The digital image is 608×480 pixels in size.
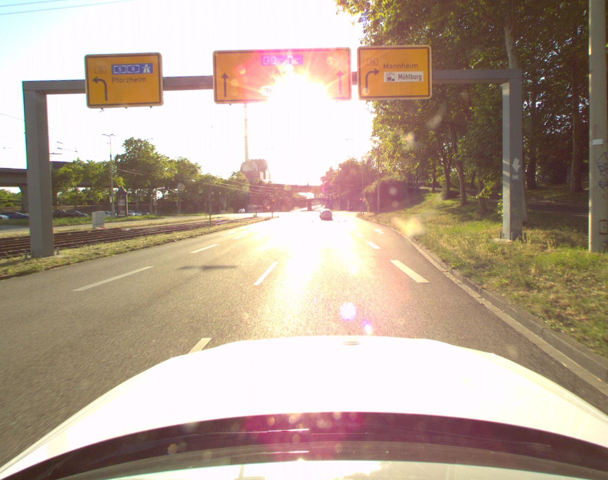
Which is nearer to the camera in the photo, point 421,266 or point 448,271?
point 448,271

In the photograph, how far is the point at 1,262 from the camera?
36.4 feet

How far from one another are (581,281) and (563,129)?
4786cm

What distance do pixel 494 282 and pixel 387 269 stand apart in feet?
8.97

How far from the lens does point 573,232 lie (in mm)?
9471

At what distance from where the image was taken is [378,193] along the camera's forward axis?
55465 millimetres

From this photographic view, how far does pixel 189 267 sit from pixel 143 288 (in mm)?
2238

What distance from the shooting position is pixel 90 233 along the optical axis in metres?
28.8

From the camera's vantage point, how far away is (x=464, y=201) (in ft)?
103

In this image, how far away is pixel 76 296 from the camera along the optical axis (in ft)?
22.5

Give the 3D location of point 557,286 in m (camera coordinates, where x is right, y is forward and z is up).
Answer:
(3.94, 5.01, -0.70)

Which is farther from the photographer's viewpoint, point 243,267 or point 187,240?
point 187,240

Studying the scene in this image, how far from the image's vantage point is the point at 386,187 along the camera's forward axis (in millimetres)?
60418

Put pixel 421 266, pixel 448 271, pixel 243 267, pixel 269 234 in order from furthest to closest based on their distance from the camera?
pixel 269 234, pixel 243 267, pixel 421 266, pixel 448 271

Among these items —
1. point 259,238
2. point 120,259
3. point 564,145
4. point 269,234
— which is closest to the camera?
point 120,259

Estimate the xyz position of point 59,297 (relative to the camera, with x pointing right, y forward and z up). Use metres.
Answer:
(-4.59, 6.83, -1.05)

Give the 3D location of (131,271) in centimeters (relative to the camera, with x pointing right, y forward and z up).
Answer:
(-457, 945, -79)

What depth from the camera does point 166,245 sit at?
664 inches

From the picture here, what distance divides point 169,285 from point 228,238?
467 inches

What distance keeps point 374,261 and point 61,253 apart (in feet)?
36.9

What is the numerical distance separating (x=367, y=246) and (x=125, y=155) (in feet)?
255

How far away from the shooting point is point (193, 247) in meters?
15.6

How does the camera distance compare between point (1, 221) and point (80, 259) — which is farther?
point (1, 221)
